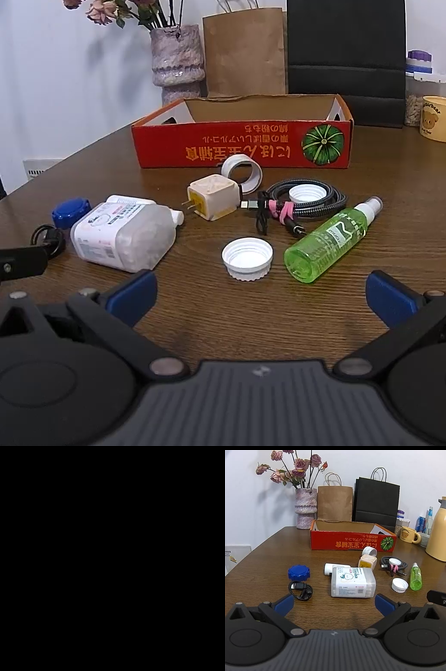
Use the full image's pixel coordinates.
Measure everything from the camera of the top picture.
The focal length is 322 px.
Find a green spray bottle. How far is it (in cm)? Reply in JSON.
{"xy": [329, 241], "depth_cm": 24.1}
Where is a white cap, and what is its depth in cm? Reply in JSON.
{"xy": [248, 259], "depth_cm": 24.7}
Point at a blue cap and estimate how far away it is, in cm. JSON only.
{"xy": [70, 212], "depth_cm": 32.5}
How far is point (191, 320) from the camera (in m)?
0.210
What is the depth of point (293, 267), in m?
0.244
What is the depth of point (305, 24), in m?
0.589
